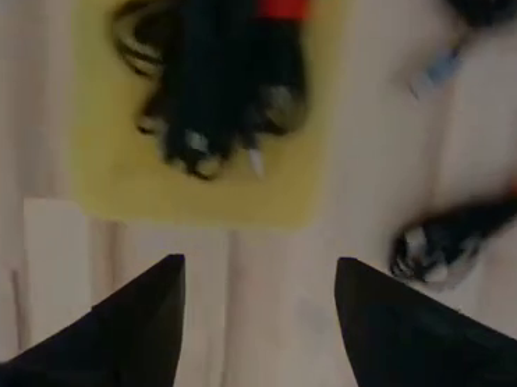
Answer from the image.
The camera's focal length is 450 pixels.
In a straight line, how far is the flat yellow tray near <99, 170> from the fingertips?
8.0 in

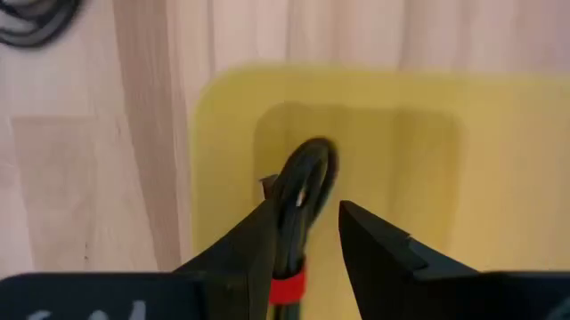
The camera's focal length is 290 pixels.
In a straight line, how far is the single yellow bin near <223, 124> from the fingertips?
3.2 in

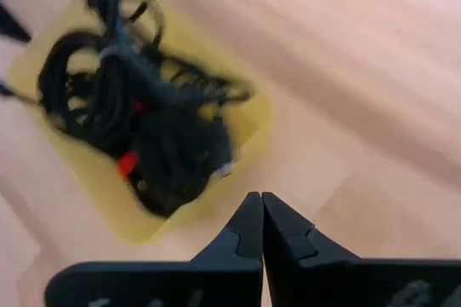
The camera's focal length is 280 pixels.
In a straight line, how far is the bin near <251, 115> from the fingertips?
5.6 in

